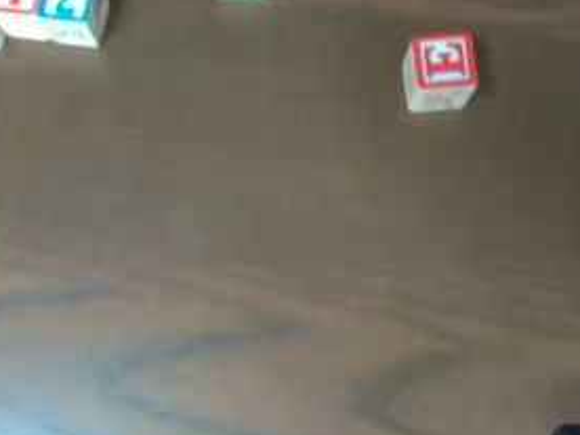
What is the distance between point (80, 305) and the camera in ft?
1.18

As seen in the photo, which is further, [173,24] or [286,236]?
[173,24]

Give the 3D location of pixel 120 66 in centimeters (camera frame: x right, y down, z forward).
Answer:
(-9.9, -8.8, 39.1)

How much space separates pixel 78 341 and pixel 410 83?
0.22m

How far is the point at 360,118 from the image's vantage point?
1.260 feet

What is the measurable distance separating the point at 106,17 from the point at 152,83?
5.0 centimetres

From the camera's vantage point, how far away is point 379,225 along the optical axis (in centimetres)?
37.0

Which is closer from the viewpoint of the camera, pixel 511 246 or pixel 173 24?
pixel 511 246

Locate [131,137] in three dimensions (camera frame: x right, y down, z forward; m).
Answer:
(-0.091, -0.045, 0.381)

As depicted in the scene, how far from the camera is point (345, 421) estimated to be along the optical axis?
1.139 feet

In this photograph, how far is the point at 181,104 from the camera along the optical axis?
1.265 feet

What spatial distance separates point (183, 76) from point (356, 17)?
0.10 m

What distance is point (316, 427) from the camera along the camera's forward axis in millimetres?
346

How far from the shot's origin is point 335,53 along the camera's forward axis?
0.39 meters

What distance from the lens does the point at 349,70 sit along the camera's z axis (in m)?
0.39

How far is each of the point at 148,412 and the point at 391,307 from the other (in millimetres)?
137

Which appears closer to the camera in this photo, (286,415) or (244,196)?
(286,415)

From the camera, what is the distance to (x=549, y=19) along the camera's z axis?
398 mm

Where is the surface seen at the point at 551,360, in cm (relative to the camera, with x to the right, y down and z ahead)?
(12.8, 7.1, 35.6)

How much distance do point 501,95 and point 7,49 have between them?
0.933ft

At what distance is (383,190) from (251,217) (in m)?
0.07
